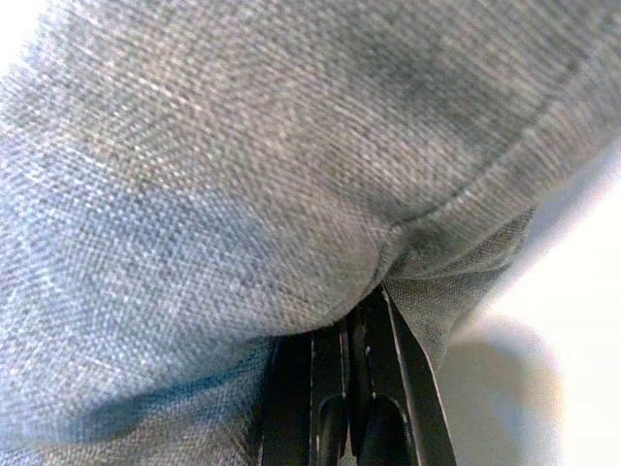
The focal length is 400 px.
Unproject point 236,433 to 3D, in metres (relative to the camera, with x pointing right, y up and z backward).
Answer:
(-0.013, -0.035, -0.069)

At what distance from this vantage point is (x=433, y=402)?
0.06 m

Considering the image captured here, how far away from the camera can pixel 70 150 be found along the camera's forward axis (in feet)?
0.18

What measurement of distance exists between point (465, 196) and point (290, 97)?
2.9 centimetres

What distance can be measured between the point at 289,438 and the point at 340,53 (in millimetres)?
57

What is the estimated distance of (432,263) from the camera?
7.6 centimetres

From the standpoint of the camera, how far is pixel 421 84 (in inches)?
2.09

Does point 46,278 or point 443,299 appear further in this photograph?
point 443,299

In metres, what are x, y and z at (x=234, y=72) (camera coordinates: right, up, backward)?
(-0.011, 0.021, -0.053)

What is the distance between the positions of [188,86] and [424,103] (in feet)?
0.10

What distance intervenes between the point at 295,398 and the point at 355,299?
19 mm

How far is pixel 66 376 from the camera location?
0.06 metres

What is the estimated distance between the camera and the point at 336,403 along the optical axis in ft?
0.21

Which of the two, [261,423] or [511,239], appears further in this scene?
[511,239]

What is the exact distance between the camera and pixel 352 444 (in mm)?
69

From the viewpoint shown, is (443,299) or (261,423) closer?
(261,423)

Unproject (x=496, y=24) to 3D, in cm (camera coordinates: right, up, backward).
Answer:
(2.4, 2.7, -5.0)

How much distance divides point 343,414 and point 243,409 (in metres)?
0.02

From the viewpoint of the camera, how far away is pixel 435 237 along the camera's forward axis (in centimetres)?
6.4

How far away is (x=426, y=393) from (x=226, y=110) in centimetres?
5.4

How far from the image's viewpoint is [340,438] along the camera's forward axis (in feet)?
0.21
